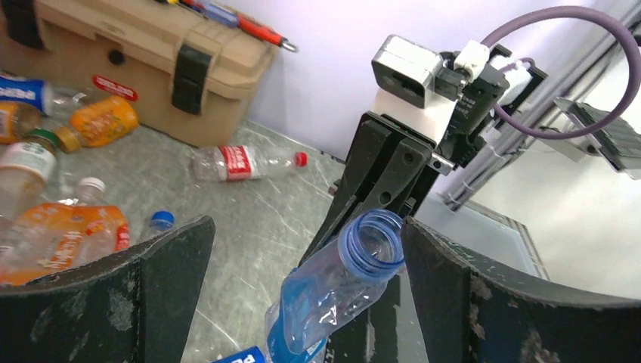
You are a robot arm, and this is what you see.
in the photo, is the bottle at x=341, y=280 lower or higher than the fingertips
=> lower
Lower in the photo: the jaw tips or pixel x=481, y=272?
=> pixel x=481, y=272
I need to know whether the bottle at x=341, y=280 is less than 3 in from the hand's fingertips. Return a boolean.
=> true
